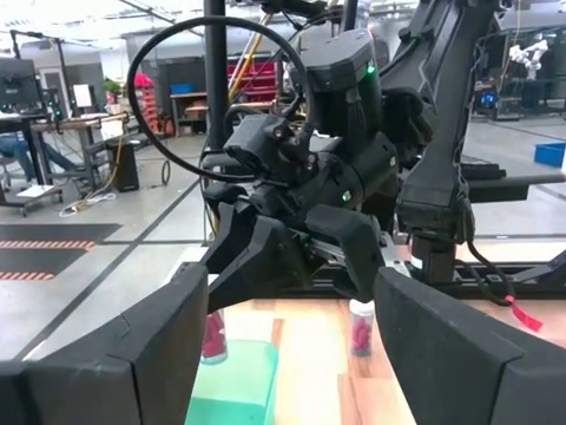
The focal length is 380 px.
From where the picture was taken, the surface at (415,371) is about 0.3 feet away.
The depth of the surface at (197,111) is 17.5 feet.
The distance from the camera to the surface at (178,204) is 12.2 feet.
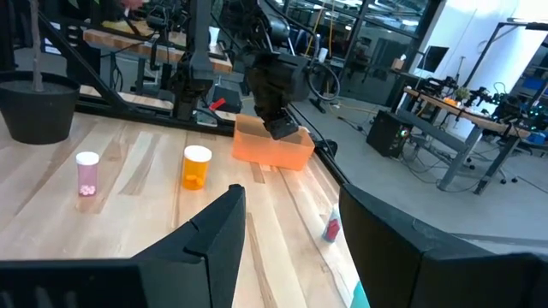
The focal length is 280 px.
From where the picture was taken, the surface at (31,74) is about 1.6 feet away.
The depth of the surface at (179,109) is 2.2 feet.
The distance from the camera to the surface at (79,183) is 1.3 feet.
